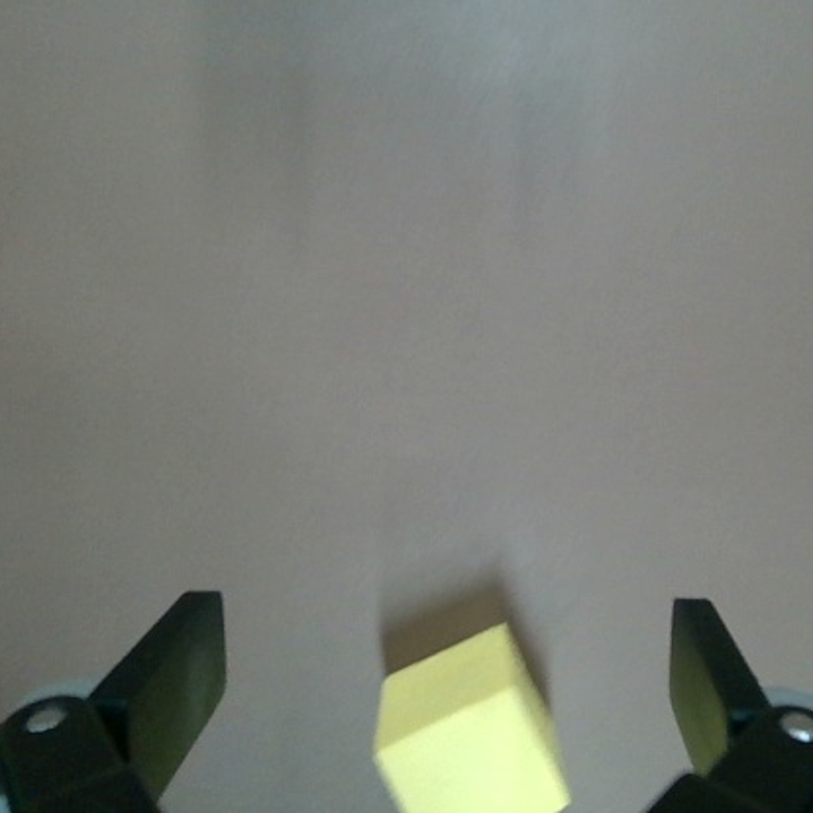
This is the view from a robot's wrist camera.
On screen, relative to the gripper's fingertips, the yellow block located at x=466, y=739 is lower.
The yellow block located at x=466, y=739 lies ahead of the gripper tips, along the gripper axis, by 13.1 cm.
